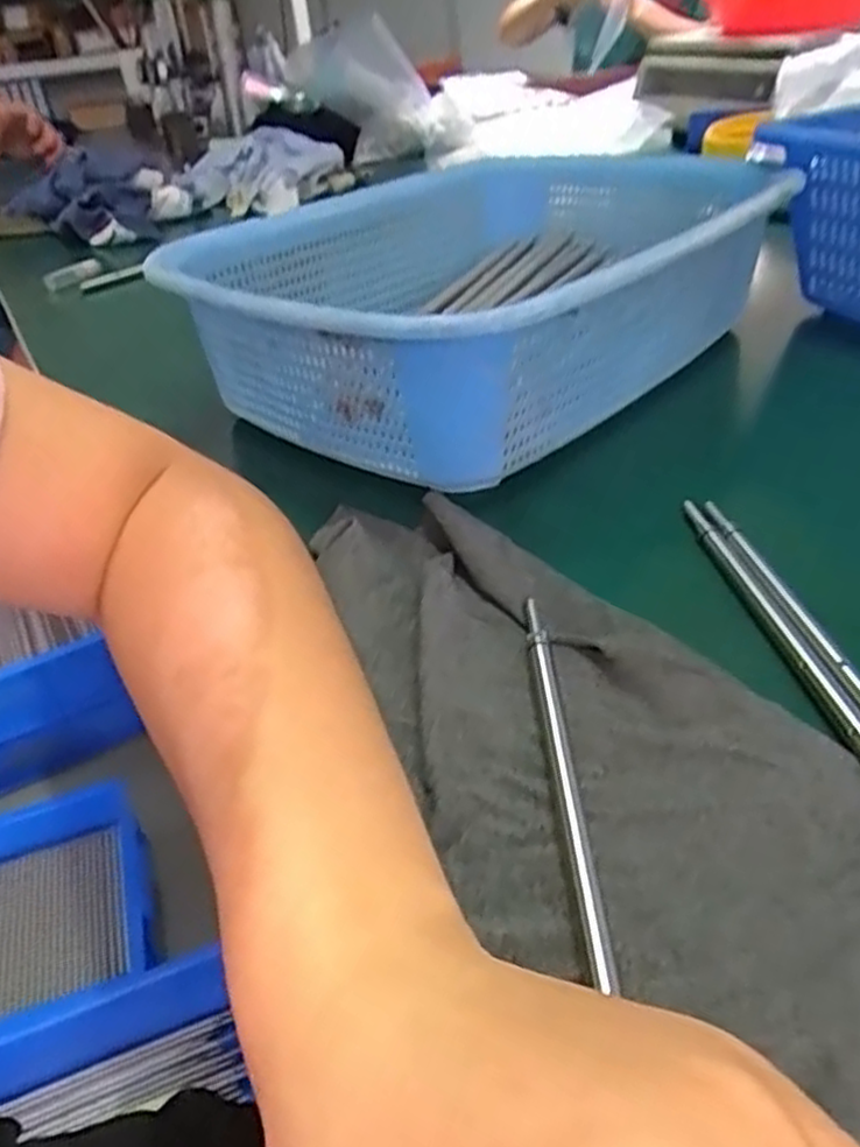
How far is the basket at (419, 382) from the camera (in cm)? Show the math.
Endpoints: (202, 349), (800, 188)
Real span: about 34.5 cm
Apparent span = sqrt((800 - 202)^2 + (349 - 188)^2) = 619 px
Focal length: about 830 px
Depth = focal length * real span / apparent span = 830 * 34.5 / 619 = 46.3 cm
